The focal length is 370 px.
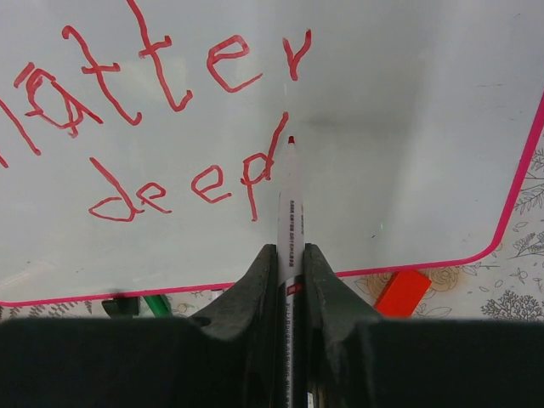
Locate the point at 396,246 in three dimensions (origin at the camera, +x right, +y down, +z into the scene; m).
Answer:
(0.090, 0.031, 0.259)

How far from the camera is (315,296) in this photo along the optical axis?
0.304ft

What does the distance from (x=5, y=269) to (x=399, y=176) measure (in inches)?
11.65

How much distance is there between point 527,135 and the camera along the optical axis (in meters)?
0.187

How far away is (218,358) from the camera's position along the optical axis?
0.047 meters

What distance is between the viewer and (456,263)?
0.274 metres

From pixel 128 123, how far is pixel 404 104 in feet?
0.456

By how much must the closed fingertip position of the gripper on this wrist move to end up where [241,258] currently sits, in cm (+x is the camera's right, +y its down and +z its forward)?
(-2.9, 2.0, 12.3)

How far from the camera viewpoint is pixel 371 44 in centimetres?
15.8

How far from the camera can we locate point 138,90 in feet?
0.587

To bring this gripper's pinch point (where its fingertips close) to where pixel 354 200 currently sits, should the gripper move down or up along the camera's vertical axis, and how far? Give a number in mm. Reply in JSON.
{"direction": "up", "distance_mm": 22}

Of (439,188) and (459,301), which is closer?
(439,188)

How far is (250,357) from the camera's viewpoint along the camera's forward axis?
6.1 centimetres

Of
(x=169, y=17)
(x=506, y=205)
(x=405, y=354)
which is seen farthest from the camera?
(x=506, y=205)

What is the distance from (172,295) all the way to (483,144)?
26.4cm

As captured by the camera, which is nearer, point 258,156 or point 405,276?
point 258,156

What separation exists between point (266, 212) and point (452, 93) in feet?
0.411

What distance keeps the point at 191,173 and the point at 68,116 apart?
6.7 cm

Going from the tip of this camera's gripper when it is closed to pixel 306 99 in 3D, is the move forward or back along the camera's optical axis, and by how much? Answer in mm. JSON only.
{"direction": "forward", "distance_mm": 29}

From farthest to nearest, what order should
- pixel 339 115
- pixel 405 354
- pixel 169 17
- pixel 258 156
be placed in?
1. pixel 258 156
2. pixel 339 115
3. pixel 169 17
4. pixel 405 354

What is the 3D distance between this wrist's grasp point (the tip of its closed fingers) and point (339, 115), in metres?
0.078

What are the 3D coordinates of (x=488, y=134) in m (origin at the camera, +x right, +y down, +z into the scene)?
(0.114, -0.037, 0.187)

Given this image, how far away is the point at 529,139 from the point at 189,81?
0.178 m

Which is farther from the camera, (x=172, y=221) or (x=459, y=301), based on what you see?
(x=459, y=301)

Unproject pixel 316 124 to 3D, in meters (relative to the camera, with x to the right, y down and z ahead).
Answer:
(0.023, -0.041, 0.187)

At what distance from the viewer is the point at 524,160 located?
19.9 cm

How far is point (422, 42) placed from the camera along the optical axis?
15.6 cm
